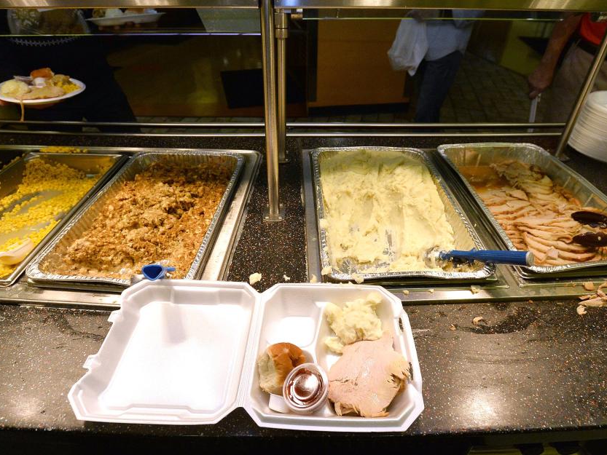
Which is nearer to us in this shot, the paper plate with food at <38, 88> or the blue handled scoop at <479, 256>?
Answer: the blue handled scoop
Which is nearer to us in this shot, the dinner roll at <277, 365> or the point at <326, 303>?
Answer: the dinner roll at <277, 365>
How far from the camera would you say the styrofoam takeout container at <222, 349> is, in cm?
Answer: approximately 55.8 centimeters
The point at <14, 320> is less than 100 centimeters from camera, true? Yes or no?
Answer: yes
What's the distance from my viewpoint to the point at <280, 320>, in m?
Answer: approximately 0.598 meters
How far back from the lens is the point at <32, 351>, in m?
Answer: approximately 0.578 meters
